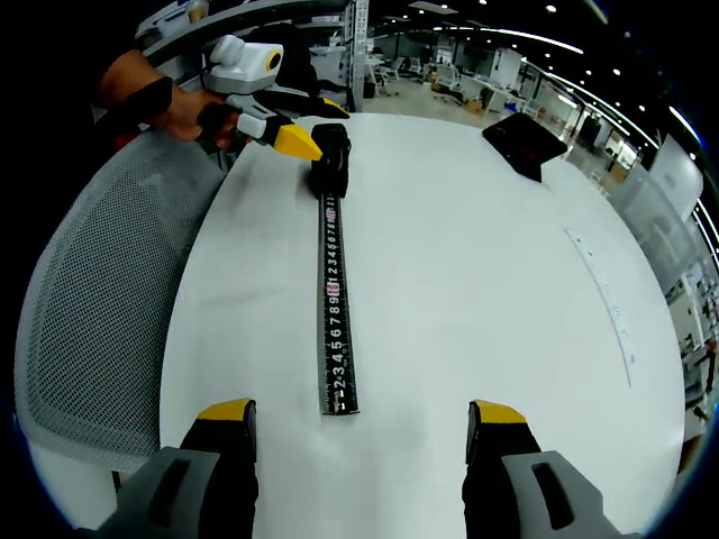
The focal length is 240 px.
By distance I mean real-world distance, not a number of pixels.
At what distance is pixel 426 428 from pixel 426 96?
4.75 meters

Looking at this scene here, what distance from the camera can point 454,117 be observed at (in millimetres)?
2601

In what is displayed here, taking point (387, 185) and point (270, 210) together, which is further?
point (387, 185)

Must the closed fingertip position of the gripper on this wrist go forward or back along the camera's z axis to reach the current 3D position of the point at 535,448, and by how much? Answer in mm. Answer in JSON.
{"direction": "back", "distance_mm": 74}

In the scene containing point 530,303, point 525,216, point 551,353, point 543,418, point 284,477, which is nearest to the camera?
point 284,477

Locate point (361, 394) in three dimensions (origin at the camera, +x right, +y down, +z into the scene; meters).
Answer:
(-0.001, 0.081, 0.165)

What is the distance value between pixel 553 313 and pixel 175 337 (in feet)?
1.33

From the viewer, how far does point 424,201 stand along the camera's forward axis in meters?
0.29

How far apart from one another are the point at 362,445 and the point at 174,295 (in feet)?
0.86

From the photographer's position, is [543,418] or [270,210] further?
[270,210]

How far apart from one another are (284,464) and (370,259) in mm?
197

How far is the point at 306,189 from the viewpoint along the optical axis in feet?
0.96

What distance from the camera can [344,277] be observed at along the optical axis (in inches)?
8.12

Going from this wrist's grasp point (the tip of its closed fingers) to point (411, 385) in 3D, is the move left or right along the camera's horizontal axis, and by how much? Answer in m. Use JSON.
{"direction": "right", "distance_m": 0.034}

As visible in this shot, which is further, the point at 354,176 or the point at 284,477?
the point at 354,176

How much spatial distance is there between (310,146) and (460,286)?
19.6 cm

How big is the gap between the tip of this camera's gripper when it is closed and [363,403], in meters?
0.04

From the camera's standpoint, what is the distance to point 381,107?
2.54 metres

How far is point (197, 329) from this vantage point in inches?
7.14

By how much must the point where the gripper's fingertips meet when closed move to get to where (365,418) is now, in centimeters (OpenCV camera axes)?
(-0.1, 3.5, 3.0)

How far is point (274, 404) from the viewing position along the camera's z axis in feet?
0.51

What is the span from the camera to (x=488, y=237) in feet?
0.87

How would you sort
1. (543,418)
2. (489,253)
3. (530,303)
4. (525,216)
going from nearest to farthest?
(543,418) → (530,303) → (489,253) → (525,216)

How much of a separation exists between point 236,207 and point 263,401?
0.24 metres

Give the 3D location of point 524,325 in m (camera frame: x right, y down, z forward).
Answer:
(0.167, 0.040, 0.203)

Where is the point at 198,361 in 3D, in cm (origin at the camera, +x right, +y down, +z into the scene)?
(-14.4, 6.6, 16.6)

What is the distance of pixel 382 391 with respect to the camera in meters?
0.17
